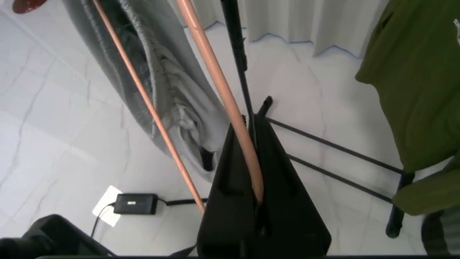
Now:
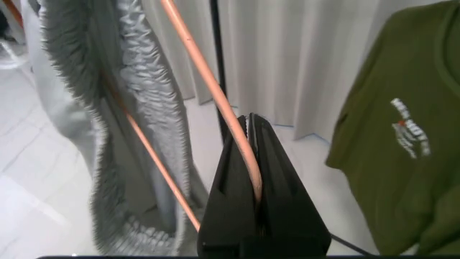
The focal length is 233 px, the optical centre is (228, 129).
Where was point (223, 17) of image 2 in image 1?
out of view
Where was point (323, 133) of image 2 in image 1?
[347, 44]
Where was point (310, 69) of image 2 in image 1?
out of view
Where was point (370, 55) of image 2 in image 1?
out of view
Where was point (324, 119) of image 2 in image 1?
[349, 29]
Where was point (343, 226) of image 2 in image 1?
[363, 143]
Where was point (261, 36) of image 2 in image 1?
out of view
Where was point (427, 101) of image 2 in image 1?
out of view
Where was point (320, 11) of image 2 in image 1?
out of view
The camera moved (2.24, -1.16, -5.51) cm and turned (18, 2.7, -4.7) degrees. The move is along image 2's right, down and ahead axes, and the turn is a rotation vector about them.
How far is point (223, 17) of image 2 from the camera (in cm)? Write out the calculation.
Match in image 1: out of view, so can't triangulate
Estimated depth ≈ 124.8 cm
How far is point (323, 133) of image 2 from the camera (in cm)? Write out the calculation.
Match in image 1: (347, 44)
Lens distortion: small
With the camera's turn undone = (347, 44) rotated by (-18, -2.7, 4.7) degrees = (331, 130)
Parallax in x = 331 − 323 = 8 px, too small to triangulate
Estimated depth ≈ 144.2 cm
